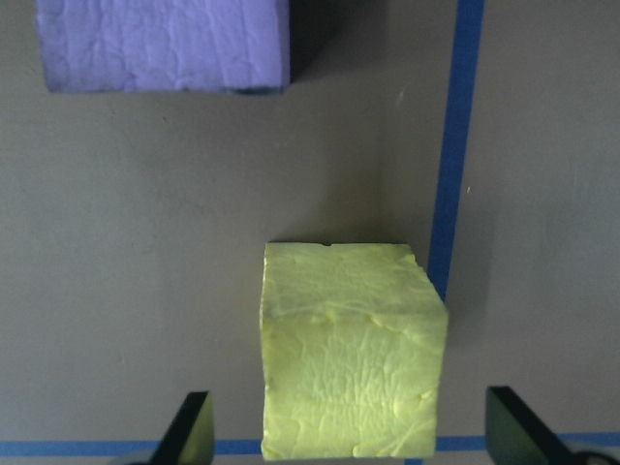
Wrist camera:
Give the depth of the yellow block at column 349, row 363 relative to the camera.
145mm.
In this picture, how far from the camera is the surface at column 431, row 256?
201mm.
i need the depth for the surface at column 327, row 64
172mm.
Check whether the distance from the camera to the surface at column 174, row 97 is below 400mm. (Y/N)
Y.
Who is nearer to the camera, the surface at column 36, row 372 or the surface at column 296, row 142?
The surface at column 296, row 142.
Along the viewing direction, how far away is the surface at column 232, row 146?
182mm.
Estimate the camera's range to the surface at column 356, row 26.
168mm.
